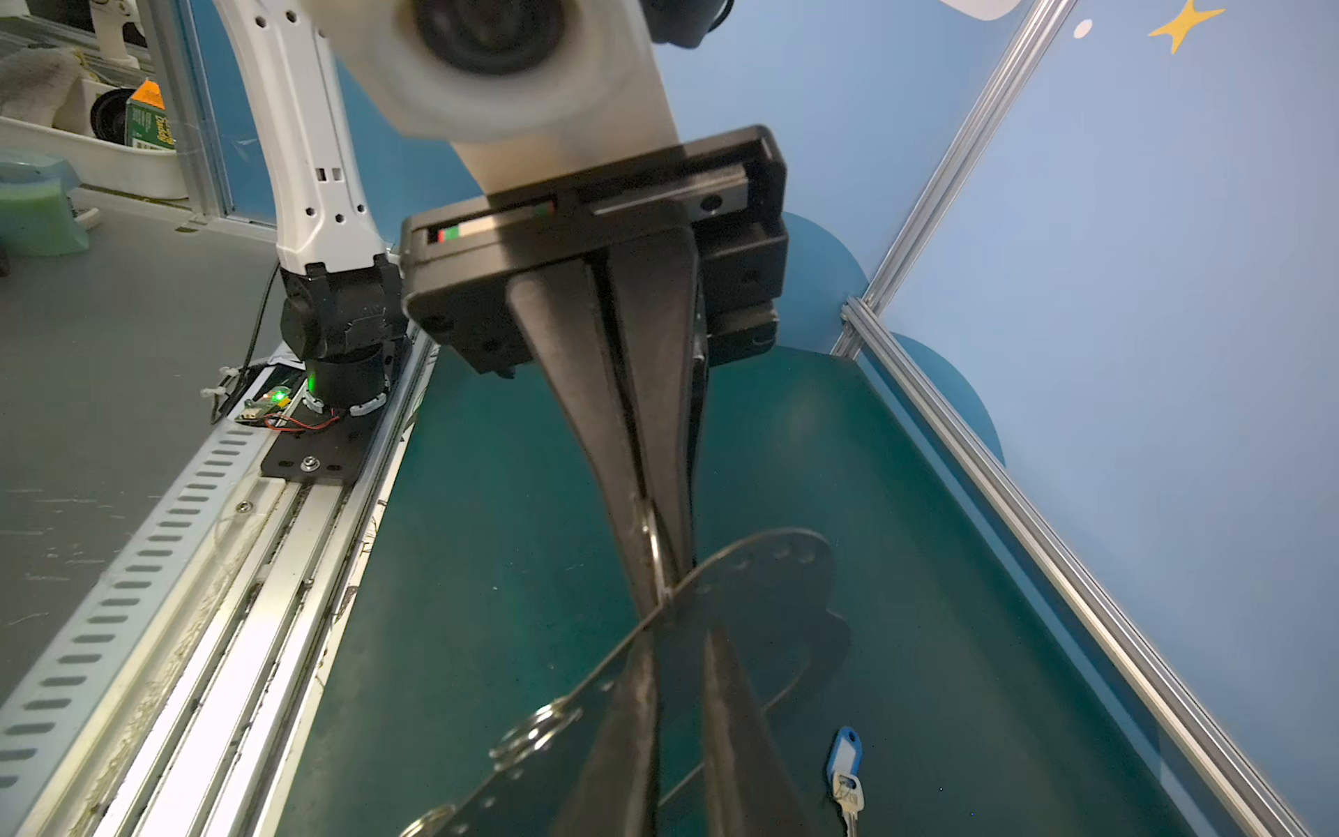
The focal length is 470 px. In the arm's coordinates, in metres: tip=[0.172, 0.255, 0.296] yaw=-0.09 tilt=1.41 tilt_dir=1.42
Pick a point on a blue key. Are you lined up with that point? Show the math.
Blue key: at (846, 778)
Spot straight below the gripper: (666, 654)
Error right in the picture ≈ 0.241 m
Error up in the picture ≈ 0.072 m (measured parallel to the ground, though from here the point appears below the landing spot)
Picture right, in the arm's axes = (cos(yaw), sin(yaw)) = (cos(-0.09), sin(-0.09)) = (0.996, -0.090)
Picture up, in the arm's axes = (-sin(yaw), cos(yaw)) = (0.090, 0.996)
Move = error right * picture right + error up * picture up = 0.241 * (0.996, -0.090) + 0.072 * (0.090, 0.996) = (0.247, 0.050) m
Target = tip + move = (0.172, 0.255) + (0.247, 0.050) = (0.419, 0.305) m
Distance to move = sqrt(0.247^2 + 0.050^2) = 0.252 m
Lined up (within 0.02 m)? 0.252 >= 0.02, so no
